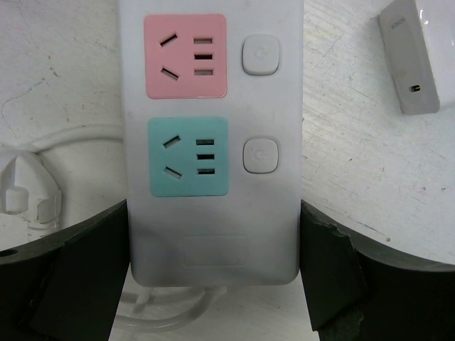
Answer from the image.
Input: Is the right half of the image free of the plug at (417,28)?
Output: no
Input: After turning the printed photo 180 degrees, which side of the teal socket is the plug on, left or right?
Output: left
